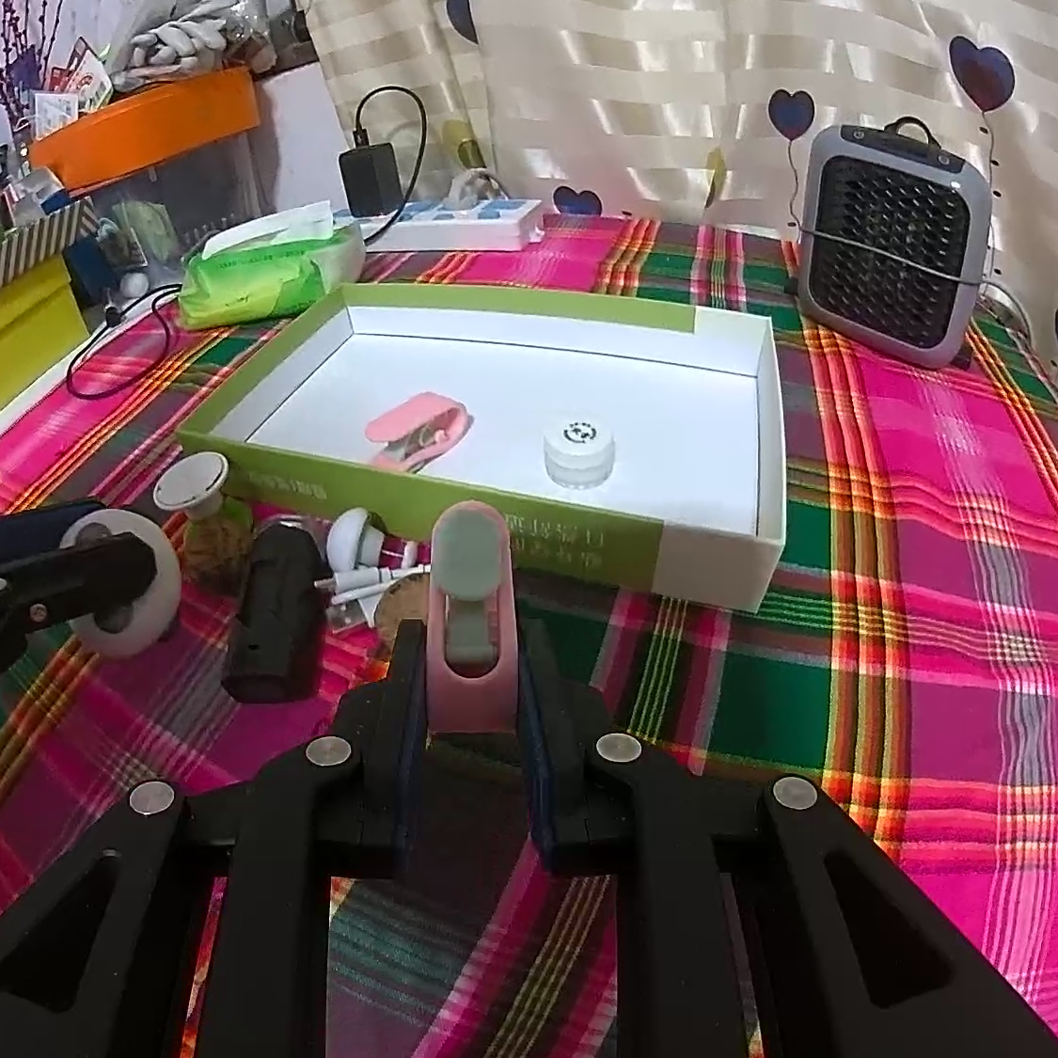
Lengthwise, the pink clip located at (422, 428) comes in at around 0.043 meters.
The span of the white cap located at (579, 445) from edge to edge is 0.027 meters.
The width of the pink clip located at (422, 428) is 0.027 meters.
